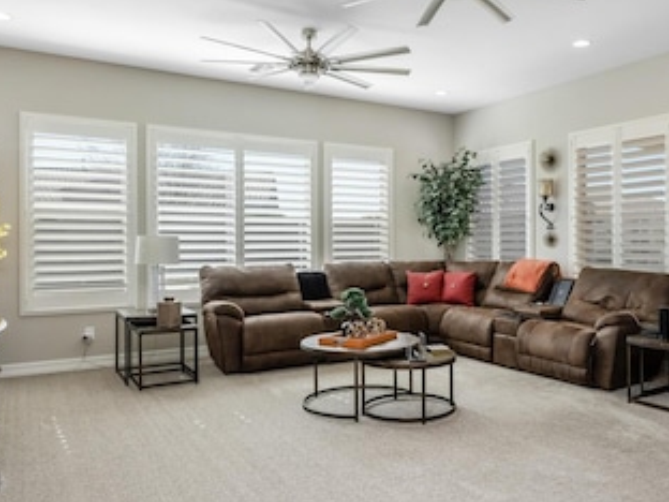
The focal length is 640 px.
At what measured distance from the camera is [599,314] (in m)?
5.60

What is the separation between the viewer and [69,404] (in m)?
5.10

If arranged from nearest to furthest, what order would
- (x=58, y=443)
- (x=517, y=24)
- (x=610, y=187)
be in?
(x=58, y=443) → (x=517, y=24) → (x=610, y=187)

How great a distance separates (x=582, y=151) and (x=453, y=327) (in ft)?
7.54

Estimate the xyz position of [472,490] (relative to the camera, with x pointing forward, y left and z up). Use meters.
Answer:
(3.05, -0.69, -1.17)

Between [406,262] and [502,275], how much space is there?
1.28m

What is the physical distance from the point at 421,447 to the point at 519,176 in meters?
4.48

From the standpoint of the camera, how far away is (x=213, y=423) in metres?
4.45

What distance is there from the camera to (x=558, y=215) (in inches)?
267

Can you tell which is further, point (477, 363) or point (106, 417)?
point (477, 363)

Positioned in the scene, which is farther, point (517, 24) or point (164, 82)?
point (164, 82)

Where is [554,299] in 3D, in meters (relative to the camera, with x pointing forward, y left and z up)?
(6.32, -2.27, -0.50)

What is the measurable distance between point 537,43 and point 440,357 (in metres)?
2.91

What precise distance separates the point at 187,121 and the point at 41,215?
64.9 inches

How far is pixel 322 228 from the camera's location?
7629mm

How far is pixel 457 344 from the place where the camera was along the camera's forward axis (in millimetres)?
6719

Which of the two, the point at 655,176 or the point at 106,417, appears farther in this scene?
the point at 655,176

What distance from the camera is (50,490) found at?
3.37 meters

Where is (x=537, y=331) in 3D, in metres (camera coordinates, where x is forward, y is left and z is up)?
(5.61, -1.86, -0.73)

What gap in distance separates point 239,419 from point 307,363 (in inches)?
71.6

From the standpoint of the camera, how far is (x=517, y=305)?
21.4ft

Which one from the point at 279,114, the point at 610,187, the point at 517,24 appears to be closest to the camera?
the point at 517,24

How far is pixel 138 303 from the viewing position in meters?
6.71
